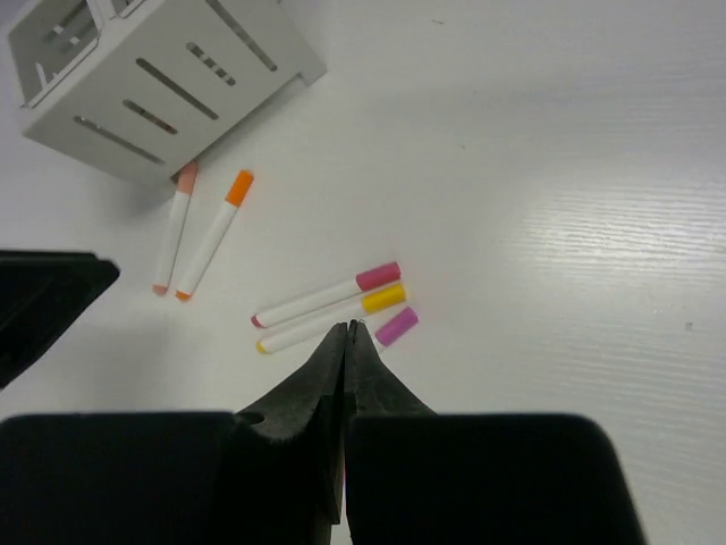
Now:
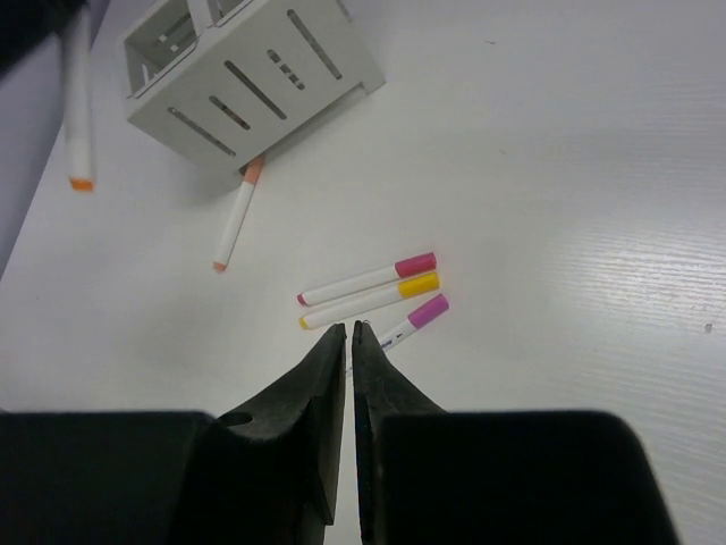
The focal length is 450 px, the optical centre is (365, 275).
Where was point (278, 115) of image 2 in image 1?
[208, 115]
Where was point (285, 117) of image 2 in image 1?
[216, 117]
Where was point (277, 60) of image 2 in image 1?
[199, 54]
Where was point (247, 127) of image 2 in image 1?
[174, 131]
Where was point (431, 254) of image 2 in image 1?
[394, 264]
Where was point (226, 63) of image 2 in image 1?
[138, 60]
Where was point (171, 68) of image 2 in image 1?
[71, 70]
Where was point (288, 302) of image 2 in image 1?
[241, 327]
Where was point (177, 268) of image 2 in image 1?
[111, 293]
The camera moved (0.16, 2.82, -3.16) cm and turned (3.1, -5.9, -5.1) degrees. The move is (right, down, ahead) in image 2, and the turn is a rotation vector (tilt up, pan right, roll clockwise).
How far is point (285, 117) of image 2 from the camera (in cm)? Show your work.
Same point in image 1: (216, 117)
Lens distortion: small
Corrected for the turn = (216, 117) rotated by (-3.1, 5.9, 5.1) degrees = (281, 138)
Shift in y = 138 - 117 = 21 px
Pixels from centre = 138 - 275 = -137 px
Depth = (focal length · move down - pixels from centre · move ahead) / shift = (450 · 2.82 - (-137) · (-3.16)) / 21 = (1269 - 432.92) / 21 = 836.08 / 21 = 39.8 cm
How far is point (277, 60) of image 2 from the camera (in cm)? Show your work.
Same point in image 1: (199, 54)
Lens distortion: small
Corrected for the turn = (199, 54) rotated by (-3.1, 5.9, 5.1) degrees = (271, 78)
Shift in y = 78 - 60 = 18 px
Pixels from centre = 78 - 275 = -197 px
Depth = (focal length · move down - pixels from centre · move ahead) / shift = (450 · 2.82 - (-197) · (-3.16)) / 18 = (1269 - 622.52) / 18 = 646.48 / 18 = 35.9 cm
